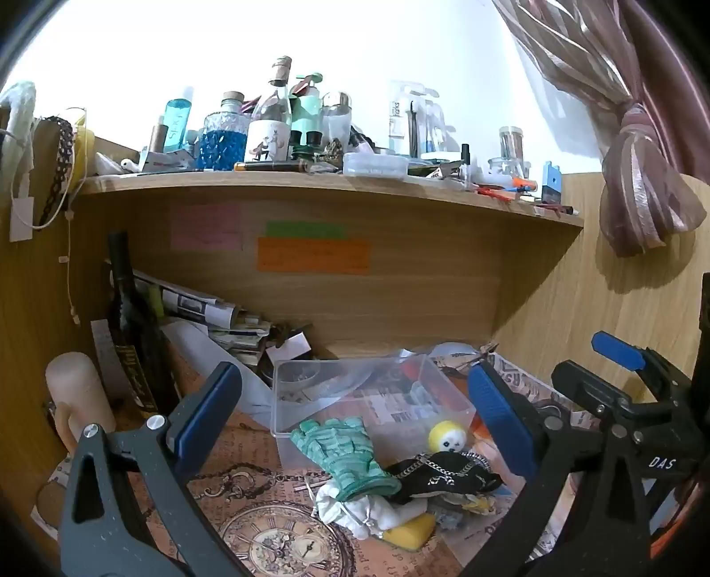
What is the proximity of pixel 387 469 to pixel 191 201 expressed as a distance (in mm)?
510

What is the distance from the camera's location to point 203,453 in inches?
2.57

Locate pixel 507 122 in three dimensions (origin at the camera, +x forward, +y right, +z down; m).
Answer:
(0.500, 0.372, -0.403)

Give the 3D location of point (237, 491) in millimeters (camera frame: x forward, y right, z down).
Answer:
(225, -135, 232)

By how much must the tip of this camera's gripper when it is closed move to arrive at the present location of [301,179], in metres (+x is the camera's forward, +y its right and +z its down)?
(0.119, -0.052, -0.141)

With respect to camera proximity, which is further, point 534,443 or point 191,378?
point 191,378

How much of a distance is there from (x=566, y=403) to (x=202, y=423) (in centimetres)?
53.5

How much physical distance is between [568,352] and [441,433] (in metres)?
0.292

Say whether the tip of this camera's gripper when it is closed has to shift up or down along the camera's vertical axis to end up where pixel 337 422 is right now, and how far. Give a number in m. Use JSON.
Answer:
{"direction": "down", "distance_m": 0.109}

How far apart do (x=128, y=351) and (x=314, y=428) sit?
0.774ft

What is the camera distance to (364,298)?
20.65 inches

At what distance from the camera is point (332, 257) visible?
0.493m

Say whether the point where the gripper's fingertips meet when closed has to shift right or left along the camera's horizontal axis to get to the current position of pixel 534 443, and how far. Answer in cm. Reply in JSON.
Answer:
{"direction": "right", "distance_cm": 5.2}

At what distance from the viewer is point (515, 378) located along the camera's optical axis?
497 mm

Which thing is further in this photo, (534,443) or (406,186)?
(406,186)

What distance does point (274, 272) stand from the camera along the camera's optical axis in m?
0.480

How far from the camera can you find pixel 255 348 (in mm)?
396

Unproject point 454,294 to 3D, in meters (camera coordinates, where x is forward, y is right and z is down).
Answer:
(0.558, 0.212, 0.014)

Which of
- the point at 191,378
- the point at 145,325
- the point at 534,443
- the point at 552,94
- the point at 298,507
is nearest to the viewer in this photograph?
the point at 534,443

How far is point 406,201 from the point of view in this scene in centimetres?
33.5

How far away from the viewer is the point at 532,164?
0.404 metres

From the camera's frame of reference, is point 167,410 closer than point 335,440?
No

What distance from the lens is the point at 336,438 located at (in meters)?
0.233

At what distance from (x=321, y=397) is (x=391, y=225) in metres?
0.331

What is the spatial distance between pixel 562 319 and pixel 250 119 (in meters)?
0.575

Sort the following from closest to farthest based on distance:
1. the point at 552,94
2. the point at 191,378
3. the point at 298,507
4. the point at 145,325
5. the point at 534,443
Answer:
the point at 534,443
the point at 298,507
the point at 145,325
the point at 191,378
the point at 552,94

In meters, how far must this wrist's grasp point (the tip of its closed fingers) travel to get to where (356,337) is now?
0.415
